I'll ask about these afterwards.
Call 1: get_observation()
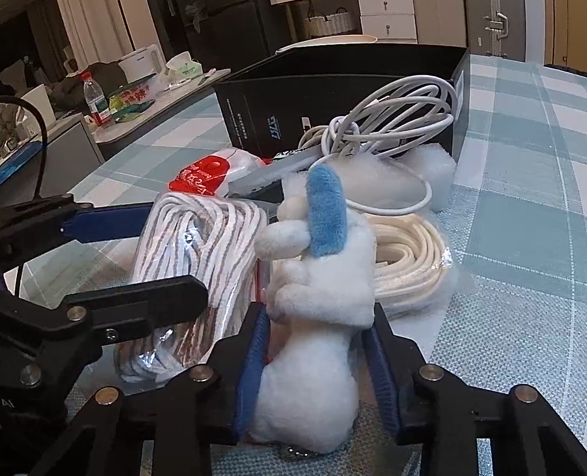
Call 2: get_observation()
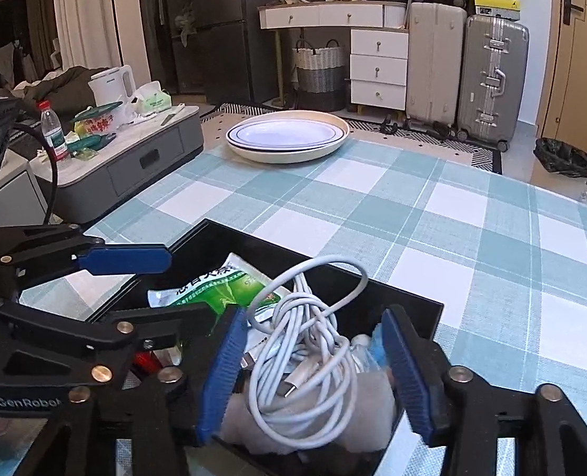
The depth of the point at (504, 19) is 1.079 metres.
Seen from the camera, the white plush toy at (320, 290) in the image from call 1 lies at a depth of 0.098 metres.
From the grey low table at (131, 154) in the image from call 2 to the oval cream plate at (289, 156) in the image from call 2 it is 0.681 metres.
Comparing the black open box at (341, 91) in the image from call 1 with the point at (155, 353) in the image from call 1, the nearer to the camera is the point at (155, 353) in the image from call 1.
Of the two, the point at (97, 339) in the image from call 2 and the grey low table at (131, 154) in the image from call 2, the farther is the grey low table at (131, 154) in the image from call 2.
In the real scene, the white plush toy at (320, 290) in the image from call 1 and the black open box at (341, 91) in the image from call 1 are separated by 0.132 metres, point to point.
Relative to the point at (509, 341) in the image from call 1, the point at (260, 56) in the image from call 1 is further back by 2.031 metres.
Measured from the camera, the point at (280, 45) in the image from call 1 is 2.118 metres away.
